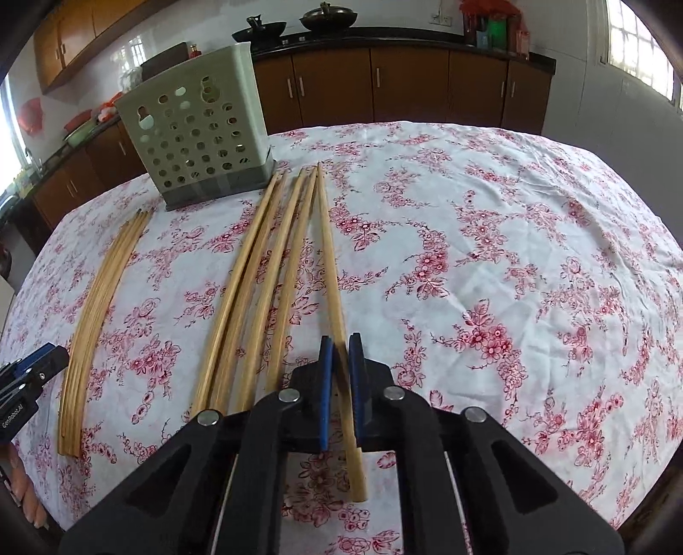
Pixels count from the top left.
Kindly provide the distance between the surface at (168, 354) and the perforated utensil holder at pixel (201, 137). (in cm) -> Around 17.9 cm
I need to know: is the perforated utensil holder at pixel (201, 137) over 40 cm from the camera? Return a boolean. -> False
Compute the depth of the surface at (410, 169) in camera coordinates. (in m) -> Around 0.235 m
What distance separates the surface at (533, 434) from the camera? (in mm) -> Around 87 mm
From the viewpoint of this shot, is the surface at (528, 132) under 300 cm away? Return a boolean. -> True
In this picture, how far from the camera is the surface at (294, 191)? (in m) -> Around 0.211 m
